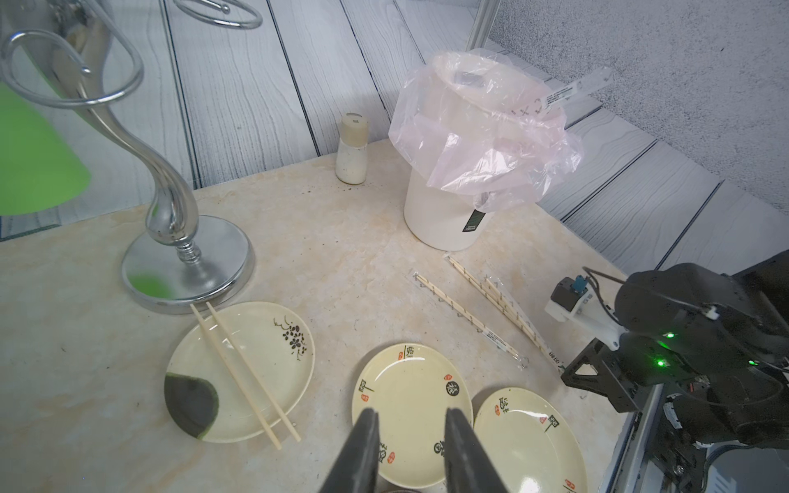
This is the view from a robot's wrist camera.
The cream plates near [409, 384] lies roughly 28.3 cm from the fingertips.
Measured left/right from the fingertips, the plum-painted plate near [273, 341] sits 16.6 cm to the left.
The distance from the fingertips to the white bin near [439, 213] is 37.8 cm.
In the pointing direction, the distance still to close between the jaws and the plum-painted plate near [273, 341] is 20.6 cm.
